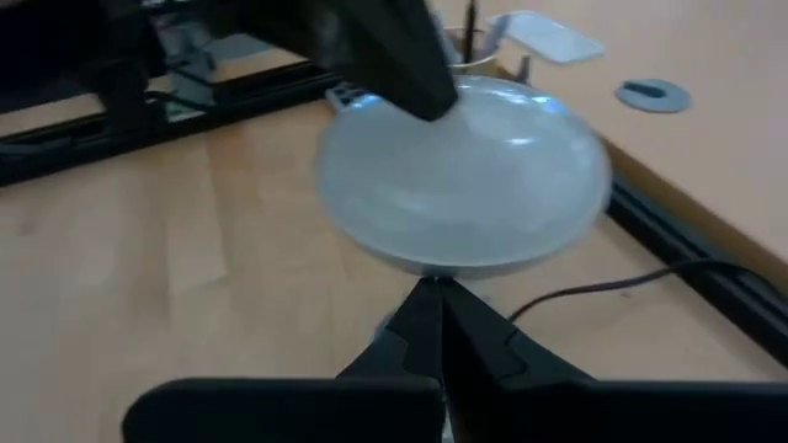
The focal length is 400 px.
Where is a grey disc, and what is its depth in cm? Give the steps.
Location: (647, 94)
Edges: (617, 95), (690, 95)
Apparent size = 690 - 617 = 73 px
Real size ≈ 7.8 cm
Distance = focal length × real size / apparent size = 400 × 7.8 / 73 = 42.7 cm
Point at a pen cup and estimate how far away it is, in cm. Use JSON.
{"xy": [483, 67], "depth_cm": 32.9}
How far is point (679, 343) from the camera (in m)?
0.251
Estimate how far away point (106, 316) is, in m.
0.294
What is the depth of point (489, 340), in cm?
7.0
